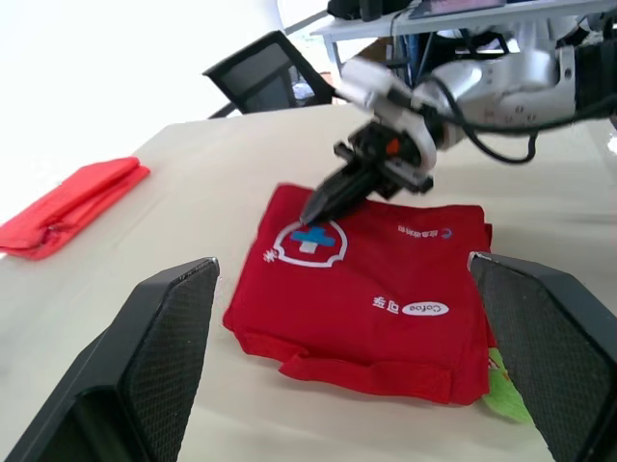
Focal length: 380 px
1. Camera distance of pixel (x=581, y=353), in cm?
Roughly 6.2 centimetres
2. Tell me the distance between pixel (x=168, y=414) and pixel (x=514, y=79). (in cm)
Roughly 31.2 centimetres
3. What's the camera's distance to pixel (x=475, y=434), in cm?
Roughly 21.6 centimetres
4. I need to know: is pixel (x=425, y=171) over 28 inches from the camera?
Nope
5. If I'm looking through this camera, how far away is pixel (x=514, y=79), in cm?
Roughly 27.9 centimetres
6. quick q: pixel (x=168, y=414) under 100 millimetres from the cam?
Yep
